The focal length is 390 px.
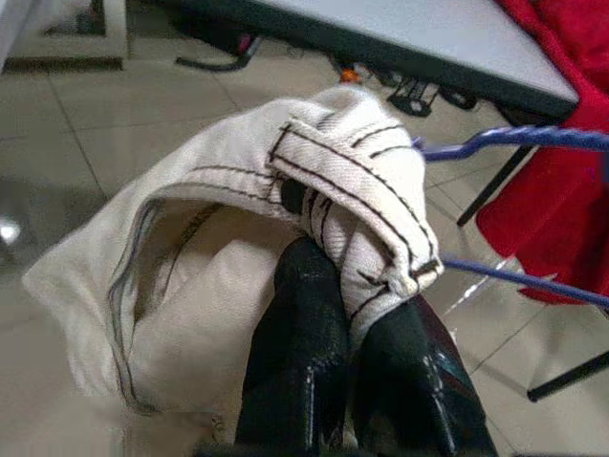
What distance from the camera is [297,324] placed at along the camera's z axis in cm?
6.0

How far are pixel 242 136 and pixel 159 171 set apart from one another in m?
0.03

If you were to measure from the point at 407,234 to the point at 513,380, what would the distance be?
3.979 ft

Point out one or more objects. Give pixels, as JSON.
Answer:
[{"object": "seamed band", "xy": [351, 199]}]

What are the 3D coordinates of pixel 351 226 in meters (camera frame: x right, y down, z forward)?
(0.008, 0.000, 0.068)

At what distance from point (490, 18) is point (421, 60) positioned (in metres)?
0.20

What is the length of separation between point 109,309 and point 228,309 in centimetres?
4.9

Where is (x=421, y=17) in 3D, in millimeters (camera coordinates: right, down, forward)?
(93, -169, 310)

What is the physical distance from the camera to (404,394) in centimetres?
5.8

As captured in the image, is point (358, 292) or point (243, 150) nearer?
point (358, 292)

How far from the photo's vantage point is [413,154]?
81 mm

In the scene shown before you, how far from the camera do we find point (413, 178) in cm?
7.6

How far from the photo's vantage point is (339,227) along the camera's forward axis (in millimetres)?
69

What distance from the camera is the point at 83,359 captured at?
13.6 cm

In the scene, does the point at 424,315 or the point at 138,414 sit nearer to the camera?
the point at 424,315

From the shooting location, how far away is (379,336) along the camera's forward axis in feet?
0.20

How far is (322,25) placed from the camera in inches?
9.39

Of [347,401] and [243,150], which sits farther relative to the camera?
[243,150]
